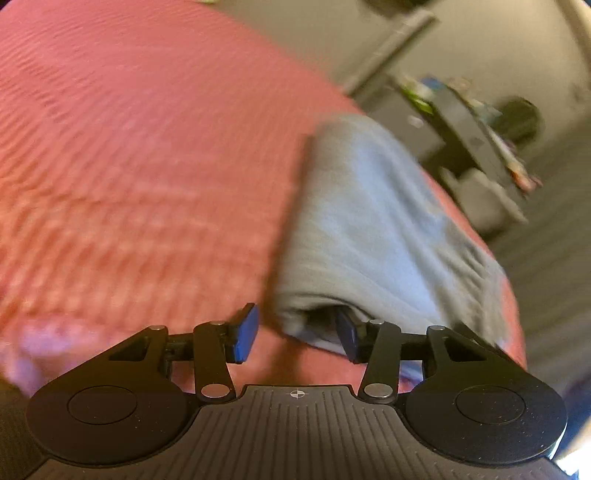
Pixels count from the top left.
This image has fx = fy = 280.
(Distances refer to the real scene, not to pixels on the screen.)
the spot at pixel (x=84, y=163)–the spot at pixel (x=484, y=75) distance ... 200.0 cm
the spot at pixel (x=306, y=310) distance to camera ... 16.1 cm
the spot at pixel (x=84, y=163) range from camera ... 13.9 cm
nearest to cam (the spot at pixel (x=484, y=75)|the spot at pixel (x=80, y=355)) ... The spot at pixel (x=80, y=355)
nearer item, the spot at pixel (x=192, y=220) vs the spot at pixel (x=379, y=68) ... The spot at pixel (x=192, y=220)
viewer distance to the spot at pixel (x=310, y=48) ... 146.3 cm
